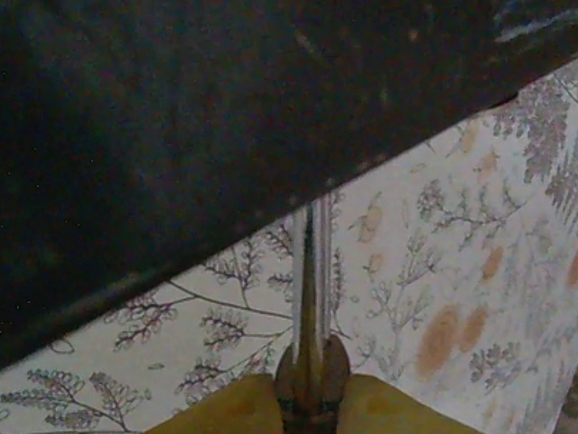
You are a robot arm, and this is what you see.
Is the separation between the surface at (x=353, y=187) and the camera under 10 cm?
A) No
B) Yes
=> A
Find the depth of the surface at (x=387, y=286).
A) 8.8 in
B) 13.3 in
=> A
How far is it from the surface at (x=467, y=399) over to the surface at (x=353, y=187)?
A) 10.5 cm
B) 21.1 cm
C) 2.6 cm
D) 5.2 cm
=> B
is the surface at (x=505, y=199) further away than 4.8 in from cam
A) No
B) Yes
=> B
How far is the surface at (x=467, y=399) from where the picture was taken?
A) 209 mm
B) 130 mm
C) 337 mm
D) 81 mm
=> C
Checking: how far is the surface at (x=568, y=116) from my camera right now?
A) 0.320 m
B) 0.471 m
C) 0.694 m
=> A
